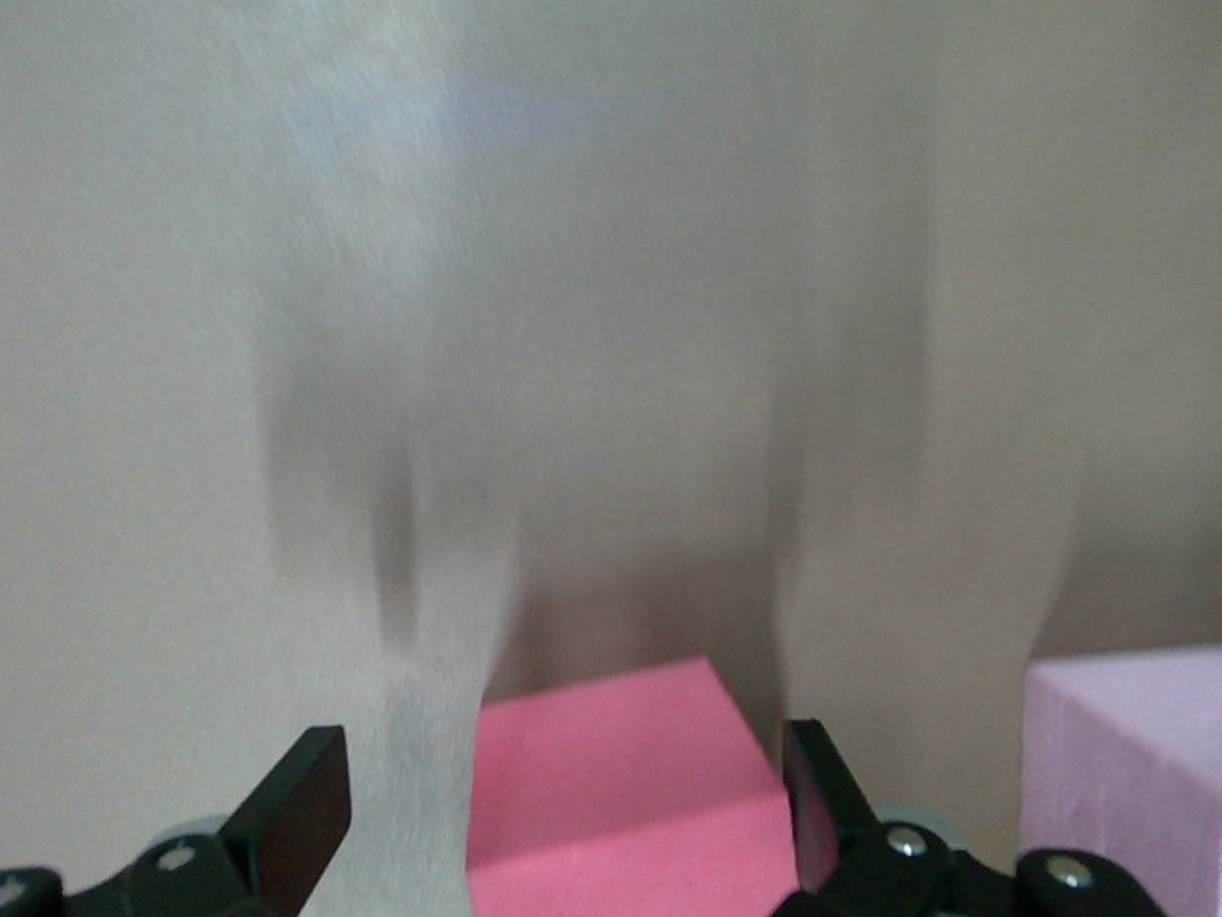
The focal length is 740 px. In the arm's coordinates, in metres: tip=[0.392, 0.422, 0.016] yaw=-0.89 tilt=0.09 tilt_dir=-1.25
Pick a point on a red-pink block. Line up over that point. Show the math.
Red-pink block: pixel (631, 797)
Spot straight below the gripper: (566, 730)
Error right in the image ≈ 0.010 m
Error up in the image ≈ 0.002 m
Image right, in the arm's axes = (cos(yaw), sin(yaw)) = (cos(-0.89), sin(-0.89)) = (0.629, -0.777)
Image up, in the arm's axes = (-sin(yaw), cos(yaw)) = (0.777, 0.629)
Move = error right * image right + error up * image up = 0.010 * (0.629, -0.777) + 0.002 * (0.777, 0.629) = (0.008, -0.007) m
New position = tip + move = (0.392, 0.422) + (0.008, -0.007) = (0.400, 0.415) m
Distance to move = sqrt(0.008^2 + (-0.007)^2) = 0.011 m
Lined up before moving (within 0.02 m)? 0.011 < 0.02, so yes
